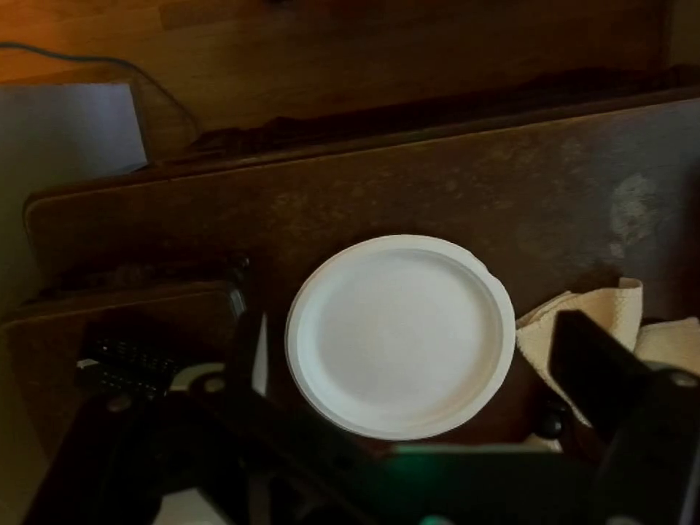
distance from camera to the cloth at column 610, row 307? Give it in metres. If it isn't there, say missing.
0.587
